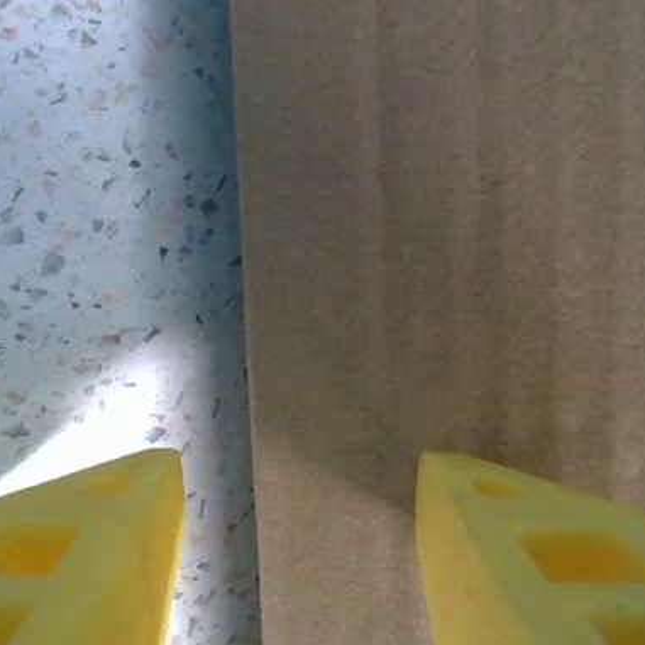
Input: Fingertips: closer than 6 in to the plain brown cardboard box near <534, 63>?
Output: Yes
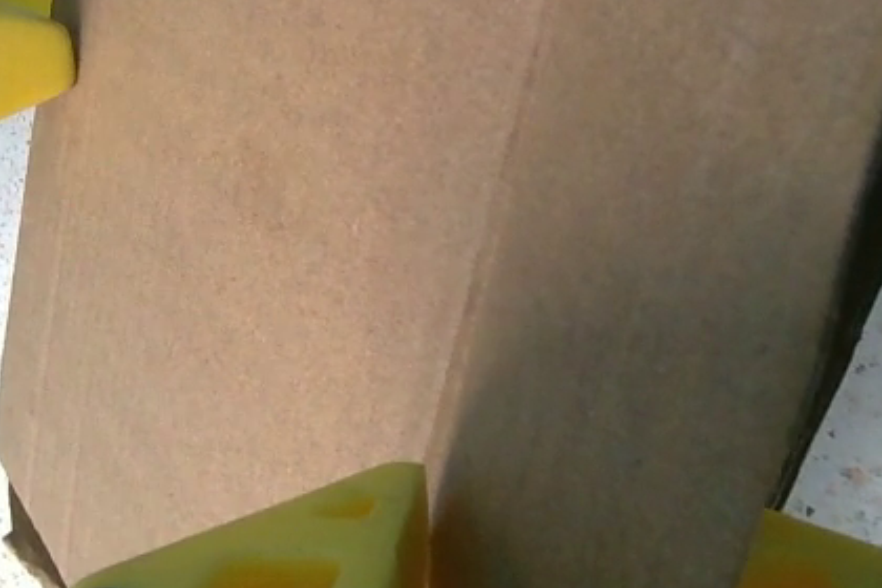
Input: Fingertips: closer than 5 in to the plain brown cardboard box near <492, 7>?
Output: Yes
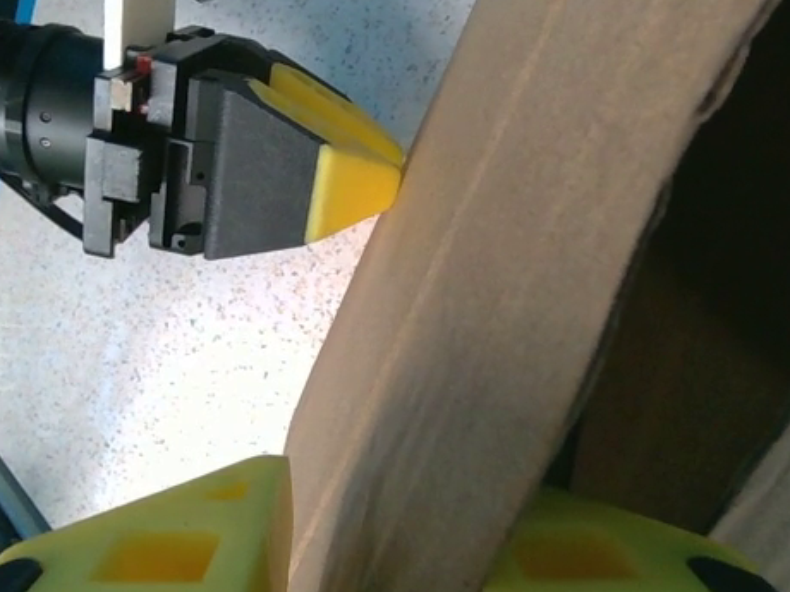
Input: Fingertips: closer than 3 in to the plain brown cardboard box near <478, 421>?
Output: Yes
